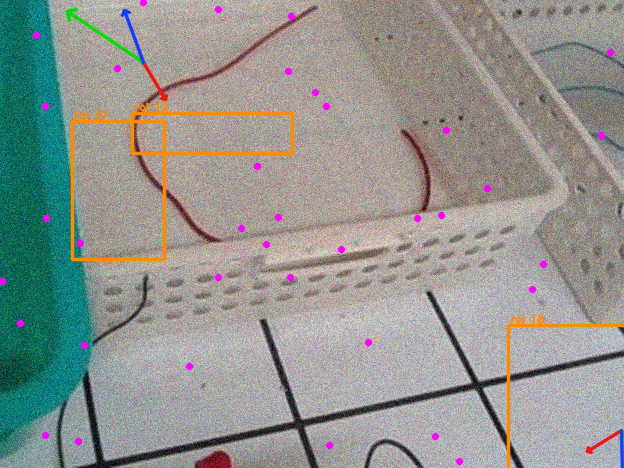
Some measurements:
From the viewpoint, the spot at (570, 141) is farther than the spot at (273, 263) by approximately 0.085m.
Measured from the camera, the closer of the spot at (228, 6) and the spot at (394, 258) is the spot at (394, 258).
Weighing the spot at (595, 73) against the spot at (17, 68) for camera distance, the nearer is the spot at (17, 68).
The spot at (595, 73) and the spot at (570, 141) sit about 0.198m from each other.
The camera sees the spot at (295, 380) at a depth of 0.386m.
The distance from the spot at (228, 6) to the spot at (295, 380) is 0.334m.
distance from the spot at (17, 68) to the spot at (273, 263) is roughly 0.205m
